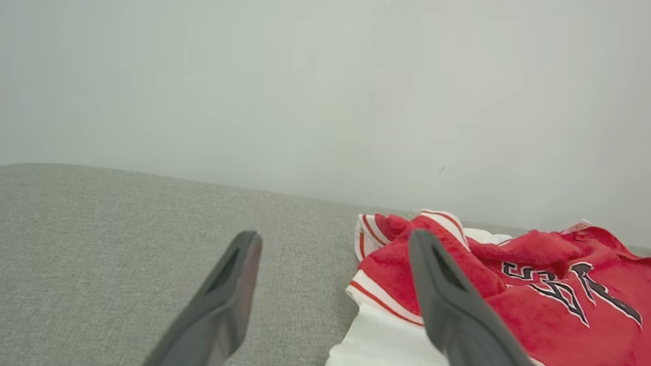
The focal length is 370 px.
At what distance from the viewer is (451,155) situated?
637mm

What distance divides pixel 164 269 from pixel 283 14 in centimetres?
38.4

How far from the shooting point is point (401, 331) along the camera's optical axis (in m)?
0.218

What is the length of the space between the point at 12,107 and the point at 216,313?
64.0 centimetres

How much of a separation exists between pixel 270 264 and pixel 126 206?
0.469 ft

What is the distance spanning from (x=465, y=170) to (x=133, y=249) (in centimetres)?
54.8

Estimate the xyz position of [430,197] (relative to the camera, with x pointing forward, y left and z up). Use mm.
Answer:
(672, -188, -27)

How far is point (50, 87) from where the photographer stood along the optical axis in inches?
20.43

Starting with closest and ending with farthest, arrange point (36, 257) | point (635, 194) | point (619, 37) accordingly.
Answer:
1. point (36, 257)
2. point (619, 37)
3. point (635, 194)

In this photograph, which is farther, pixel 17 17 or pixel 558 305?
pixel 17 17

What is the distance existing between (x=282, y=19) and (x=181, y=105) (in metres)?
0.193

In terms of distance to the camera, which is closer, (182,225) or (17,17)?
(182,225)

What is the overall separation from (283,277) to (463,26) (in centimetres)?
45.8

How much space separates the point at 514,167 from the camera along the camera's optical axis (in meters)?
0.661

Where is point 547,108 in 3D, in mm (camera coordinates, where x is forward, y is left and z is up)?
(612, -366, 122)

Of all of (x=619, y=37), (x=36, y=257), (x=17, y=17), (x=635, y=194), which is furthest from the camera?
(x=635, y=194)

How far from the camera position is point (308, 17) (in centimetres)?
51.0

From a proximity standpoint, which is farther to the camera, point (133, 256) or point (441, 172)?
point (441, 172)

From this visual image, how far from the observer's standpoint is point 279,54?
1.733ft

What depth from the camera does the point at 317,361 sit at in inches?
8.35

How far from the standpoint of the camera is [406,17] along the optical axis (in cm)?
52.2

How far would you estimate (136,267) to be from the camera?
0.254m

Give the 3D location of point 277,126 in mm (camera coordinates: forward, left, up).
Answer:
(578, 74, 86)
